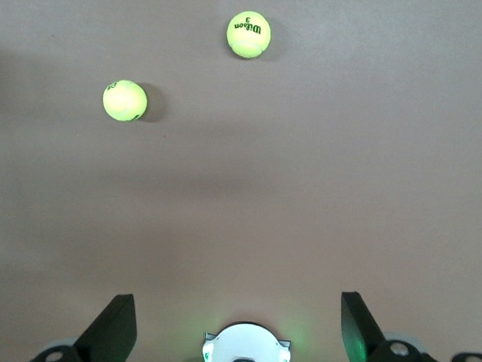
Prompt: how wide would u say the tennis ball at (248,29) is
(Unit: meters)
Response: ~0.065 m

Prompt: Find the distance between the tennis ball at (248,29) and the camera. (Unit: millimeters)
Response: ~520 mm

